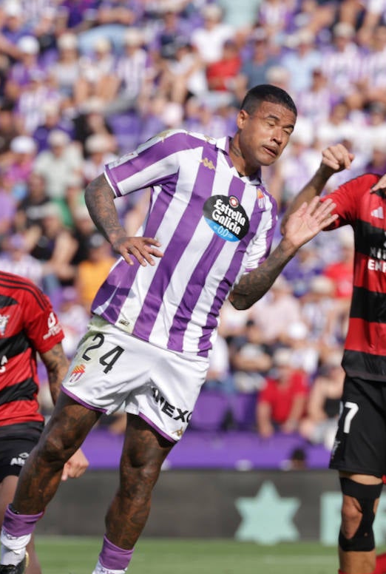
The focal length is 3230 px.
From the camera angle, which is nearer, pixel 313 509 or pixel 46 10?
pixel 313 509

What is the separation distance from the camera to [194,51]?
42.3 meters

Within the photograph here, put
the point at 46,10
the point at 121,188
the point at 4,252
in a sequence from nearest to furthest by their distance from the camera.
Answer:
the point at 121,188 < the point at 4,252 < the point at 46,10

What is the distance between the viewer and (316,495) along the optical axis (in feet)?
107

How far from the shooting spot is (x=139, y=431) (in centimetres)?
1430

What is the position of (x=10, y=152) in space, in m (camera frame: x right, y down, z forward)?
(-2.44, -1.79, 43.19)

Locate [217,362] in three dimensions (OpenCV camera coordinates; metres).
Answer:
(0.27, 0.84, 36.05)

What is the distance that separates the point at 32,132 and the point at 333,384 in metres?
10.6

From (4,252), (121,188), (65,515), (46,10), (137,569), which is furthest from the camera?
(46,10)

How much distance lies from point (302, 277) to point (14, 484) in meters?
22.0

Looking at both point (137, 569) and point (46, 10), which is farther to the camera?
point (46, 10)

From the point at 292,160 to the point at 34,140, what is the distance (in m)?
6.23

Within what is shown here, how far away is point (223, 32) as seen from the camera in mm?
42357

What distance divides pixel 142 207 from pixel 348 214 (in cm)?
2383

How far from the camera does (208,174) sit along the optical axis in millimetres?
14494

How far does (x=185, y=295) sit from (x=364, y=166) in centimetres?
2267

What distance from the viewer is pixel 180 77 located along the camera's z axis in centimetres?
4131

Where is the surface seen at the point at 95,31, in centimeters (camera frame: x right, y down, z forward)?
(-139, -363, 4587)

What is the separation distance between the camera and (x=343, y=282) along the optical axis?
36.1 meters

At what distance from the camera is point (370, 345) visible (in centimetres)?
1494

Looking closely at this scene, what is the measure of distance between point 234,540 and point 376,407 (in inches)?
749

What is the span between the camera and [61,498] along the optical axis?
33742mm

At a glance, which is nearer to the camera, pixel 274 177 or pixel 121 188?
pixel 121 188
